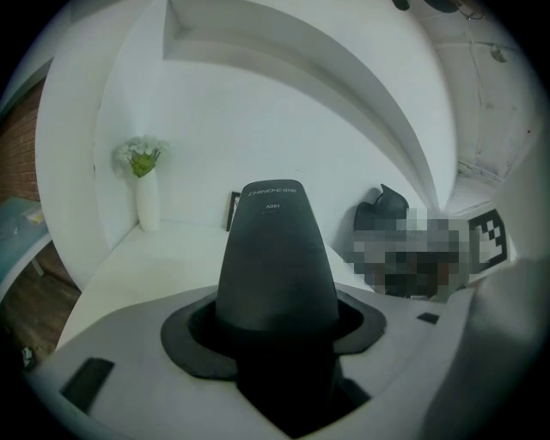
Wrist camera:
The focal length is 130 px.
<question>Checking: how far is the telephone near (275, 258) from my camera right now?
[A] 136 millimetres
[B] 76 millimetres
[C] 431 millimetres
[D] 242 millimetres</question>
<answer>[B] 76 millimetres</answer>
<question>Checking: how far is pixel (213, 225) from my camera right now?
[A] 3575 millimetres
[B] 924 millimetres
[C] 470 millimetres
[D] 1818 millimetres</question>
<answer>[C] 470 millimetres</answer>
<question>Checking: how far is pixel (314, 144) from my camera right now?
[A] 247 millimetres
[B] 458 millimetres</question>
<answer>[B] 458 millimetres</answer>
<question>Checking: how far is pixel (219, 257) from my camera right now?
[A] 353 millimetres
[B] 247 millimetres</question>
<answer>[A] 353 millimetres</answer>
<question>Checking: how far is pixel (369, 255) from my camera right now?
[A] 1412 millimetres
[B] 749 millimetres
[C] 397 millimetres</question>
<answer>[B] 749 millimetres</answer>
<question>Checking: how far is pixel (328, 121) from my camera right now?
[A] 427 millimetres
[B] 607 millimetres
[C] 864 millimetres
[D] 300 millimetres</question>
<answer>[A] 427 millimetres</answer>
